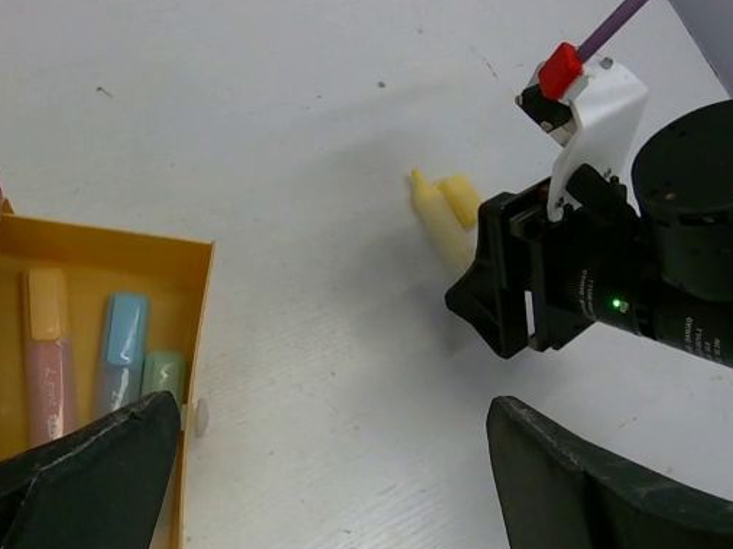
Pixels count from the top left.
the yellow marker seen at x=437, y=214-the yellow cap seen at x=45, y=283 closer to camera: The yellow cap.
the yellow cap seen at x=45, y=283 maximum length: 1.6 inches.
